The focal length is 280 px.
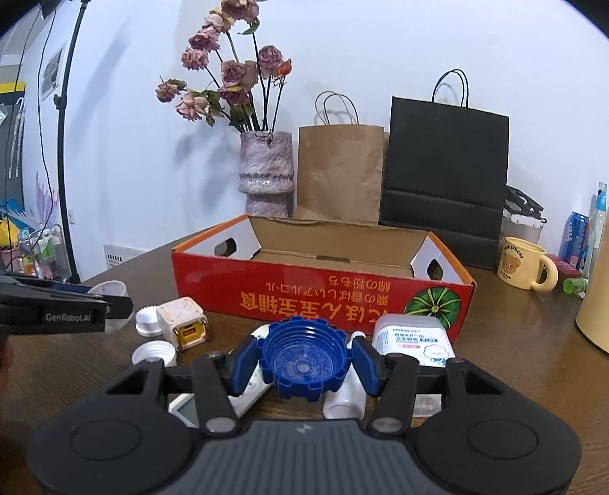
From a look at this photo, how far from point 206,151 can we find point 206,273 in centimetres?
63.2

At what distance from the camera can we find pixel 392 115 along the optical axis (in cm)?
48.8

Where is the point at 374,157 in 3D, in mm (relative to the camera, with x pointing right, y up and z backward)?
(151, 259, -573)

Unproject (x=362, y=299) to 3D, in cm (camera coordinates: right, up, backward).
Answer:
(5.6, -2.4, -27.3)

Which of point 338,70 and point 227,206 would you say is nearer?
point 338,70

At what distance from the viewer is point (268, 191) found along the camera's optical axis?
24.44 inches

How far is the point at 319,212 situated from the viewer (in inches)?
25.69

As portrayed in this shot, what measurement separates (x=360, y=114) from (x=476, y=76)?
32.2cm

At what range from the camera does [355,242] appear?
0.486 meters

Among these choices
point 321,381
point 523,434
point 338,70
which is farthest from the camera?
point 338,70

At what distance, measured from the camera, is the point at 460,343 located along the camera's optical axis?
275 millimetres

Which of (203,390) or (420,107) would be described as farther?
(420,107)

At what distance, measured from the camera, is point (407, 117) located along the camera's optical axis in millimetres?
479

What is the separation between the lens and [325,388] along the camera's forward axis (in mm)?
127

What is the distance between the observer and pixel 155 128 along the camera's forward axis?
801 millimetres

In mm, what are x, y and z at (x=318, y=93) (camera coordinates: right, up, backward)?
(31, 456, -608)

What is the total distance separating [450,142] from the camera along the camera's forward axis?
46.3 centimetres

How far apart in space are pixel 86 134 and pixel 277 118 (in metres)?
1.058

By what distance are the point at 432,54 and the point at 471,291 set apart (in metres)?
0.608

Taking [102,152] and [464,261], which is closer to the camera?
[464,261]

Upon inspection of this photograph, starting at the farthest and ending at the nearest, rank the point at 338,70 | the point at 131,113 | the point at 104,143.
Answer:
the point at 104,143 → the point at 131,113 → the point at 338,70

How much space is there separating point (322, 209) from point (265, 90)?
0.305 metres

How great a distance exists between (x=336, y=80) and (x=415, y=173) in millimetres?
322
